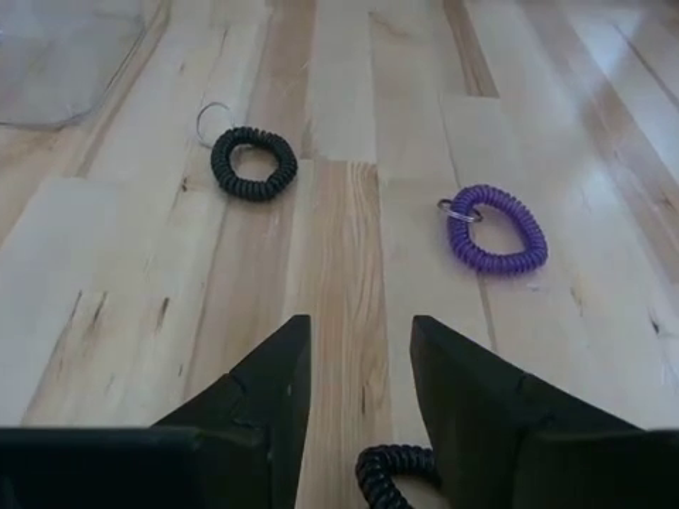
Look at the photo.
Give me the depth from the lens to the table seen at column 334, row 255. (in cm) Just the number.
21.5

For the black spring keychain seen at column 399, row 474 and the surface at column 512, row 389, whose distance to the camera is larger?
black spring keychain seen at column 399, row 474

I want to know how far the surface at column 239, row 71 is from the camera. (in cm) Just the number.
31.1

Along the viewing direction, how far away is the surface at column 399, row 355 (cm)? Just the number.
18.5

